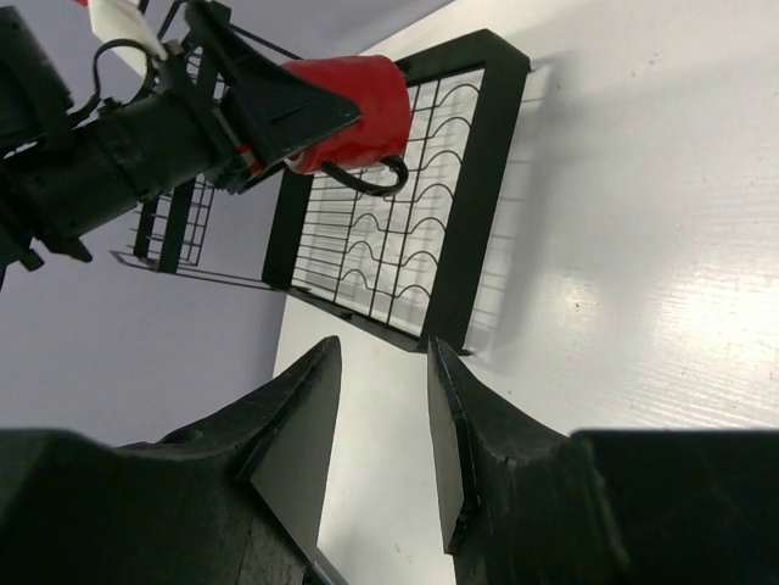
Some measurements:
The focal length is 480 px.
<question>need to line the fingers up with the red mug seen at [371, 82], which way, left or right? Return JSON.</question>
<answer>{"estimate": "left"}</answer>
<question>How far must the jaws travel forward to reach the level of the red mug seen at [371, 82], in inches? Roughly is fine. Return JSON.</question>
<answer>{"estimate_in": 10}</answer>
